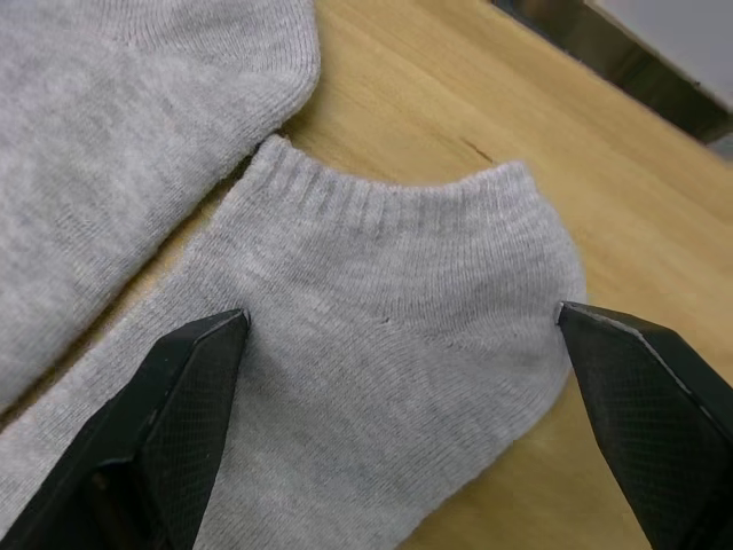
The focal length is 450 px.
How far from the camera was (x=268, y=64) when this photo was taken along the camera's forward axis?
4.48 inches

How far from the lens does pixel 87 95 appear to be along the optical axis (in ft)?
0.342

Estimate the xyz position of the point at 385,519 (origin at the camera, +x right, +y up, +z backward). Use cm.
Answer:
(0.4, -5.1, -9.2)

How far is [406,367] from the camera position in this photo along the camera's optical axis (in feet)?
0.324

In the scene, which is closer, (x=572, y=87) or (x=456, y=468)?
(x=456, y=468)

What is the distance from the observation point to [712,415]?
59 mm

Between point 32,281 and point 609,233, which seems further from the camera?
point 609,233

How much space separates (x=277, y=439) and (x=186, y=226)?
0.054 m

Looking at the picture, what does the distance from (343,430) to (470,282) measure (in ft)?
0.140

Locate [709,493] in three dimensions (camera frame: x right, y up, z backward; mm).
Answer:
(47, -30, -60)

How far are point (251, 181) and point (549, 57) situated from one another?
0.340ft

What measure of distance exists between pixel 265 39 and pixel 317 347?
0.082 meters

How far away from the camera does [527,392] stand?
3.96 inches

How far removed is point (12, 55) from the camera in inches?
4.19

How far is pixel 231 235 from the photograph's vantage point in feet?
0.327

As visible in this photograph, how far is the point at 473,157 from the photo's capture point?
0.129 m
